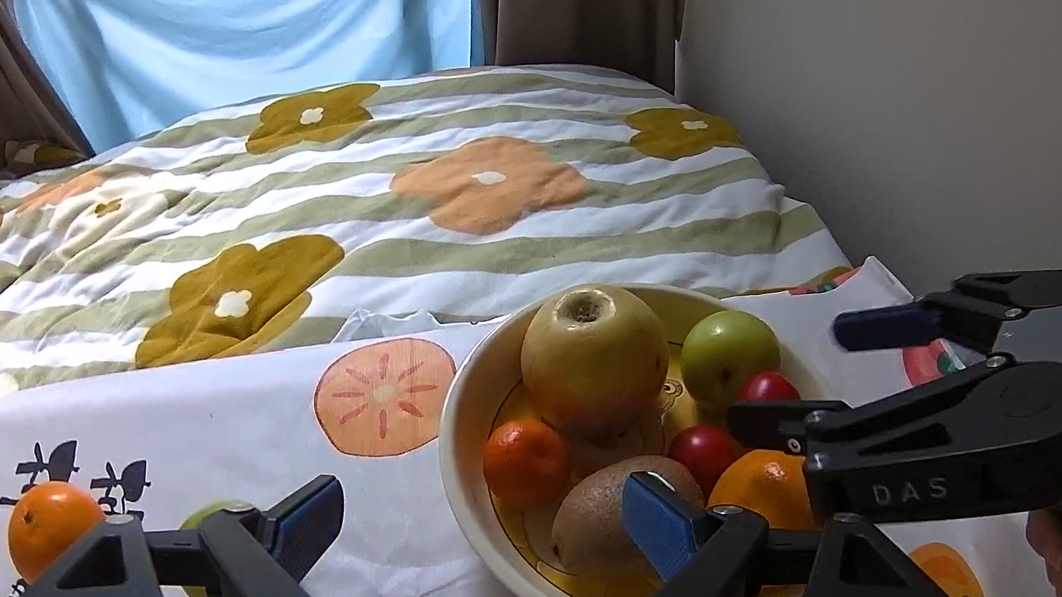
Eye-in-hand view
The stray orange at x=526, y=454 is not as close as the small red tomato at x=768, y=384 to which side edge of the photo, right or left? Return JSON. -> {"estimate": "right"}
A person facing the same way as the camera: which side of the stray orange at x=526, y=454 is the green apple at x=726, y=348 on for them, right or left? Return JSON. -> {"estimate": "right"}
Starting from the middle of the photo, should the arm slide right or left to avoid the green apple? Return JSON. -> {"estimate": "left"}
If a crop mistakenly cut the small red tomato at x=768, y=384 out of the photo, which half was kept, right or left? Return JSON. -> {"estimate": "left"}
